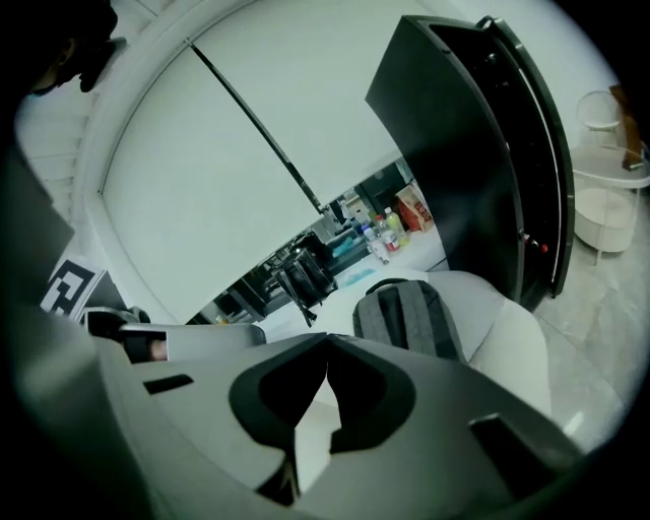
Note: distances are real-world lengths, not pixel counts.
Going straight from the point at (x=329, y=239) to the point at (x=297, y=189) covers 30.5 inches.
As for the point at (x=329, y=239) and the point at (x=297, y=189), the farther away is the point at (x=329, y=239).
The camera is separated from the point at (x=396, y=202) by 40.7 inches.
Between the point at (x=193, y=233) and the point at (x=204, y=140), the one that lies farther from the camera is the point at (x=193, y=233).
